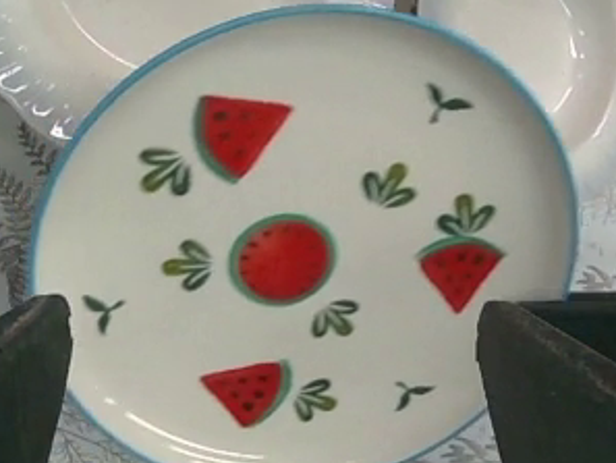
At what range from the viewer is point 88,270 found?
11.54 inches

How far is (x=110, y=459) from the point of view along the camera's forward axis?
1.254 ft

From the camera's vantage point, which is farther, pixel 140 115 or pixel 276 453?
pixel 276 453

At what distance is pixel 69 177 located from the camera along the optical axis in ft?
0.884

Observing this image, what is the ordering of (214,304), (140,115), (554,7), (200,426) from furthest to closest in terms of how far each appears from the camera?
(554,7), (200,426), (214,304), (140,115)

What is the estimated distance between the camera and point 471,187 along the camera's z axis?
0.310 m

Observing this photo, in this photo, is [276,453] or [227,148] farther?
[276,453]

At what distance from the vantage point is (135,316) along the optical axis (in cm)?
30.9

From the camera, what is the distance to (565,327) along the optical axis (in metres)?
0.321

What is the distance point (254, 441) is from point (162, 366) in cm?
5.6

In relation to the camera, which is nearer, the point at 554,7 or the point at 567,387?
the point at 567,387

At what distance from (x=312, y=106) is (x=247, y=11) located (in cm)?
12.4

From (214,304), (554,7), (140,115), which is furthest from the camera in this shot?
(554,7)

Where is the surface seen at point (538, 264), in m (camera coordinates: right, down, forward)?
(0.091, 0.013, 0.324)

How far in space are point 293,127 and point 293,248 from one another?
0.161 ft

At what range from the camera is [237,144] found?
0.936 ft

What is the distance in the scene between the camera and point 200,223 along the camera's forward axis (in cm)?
29.7

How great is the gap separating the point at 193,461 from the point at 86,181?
13.2cm

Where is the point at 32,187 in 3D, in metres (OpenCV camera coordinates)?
(-0.122, -0.019, 0.355)

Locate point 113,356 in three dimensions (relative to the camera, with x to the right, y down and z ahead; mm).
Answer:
(-75, 48, 313)

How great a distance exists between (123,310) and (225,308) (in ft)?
0.128

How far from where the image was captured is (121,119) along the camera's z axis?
26.6 cm

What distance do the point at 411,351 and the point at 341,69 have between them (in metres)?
0.128
